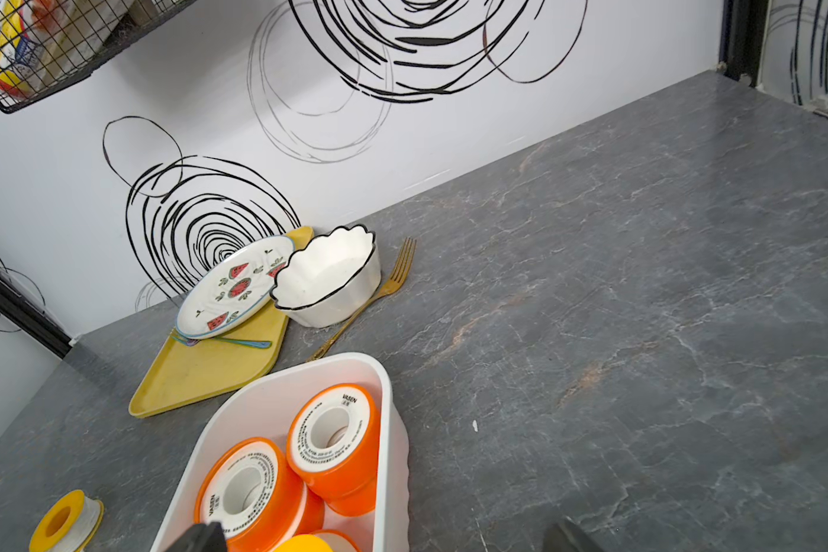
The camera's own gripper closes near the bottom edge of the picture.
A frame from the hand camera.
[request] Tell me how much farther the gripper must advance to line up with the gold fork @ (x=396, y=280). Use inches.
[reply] roughly 14.2 inches
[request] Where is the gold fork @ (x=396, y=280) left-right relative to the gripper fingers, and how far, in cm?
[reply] right: 1.2 centimeters
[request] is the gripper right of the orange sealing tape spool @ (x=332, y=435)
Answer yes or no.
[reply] yes
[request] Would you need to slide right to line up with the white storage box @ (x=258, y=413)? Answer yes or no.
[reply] no
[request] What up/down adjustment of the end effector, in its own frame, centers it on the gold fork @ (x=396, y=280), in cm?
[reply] down: 8.1 centimeters
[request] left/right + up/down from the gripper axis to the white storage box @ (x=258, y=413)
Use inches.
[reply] left: 4.2 inches, down: 5.1 inches
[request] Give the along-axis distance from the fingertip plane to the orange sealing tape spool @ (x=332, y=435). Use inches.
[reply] roughly 6.1 inches
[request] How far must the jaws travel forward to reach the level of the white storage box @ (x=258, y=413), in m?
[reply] roughly 0.200 meters
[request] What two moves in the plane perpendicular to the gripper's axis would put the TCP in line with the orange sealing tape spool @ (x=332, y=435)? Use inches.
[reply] left: 1.5 inches, down: 4.4 inches
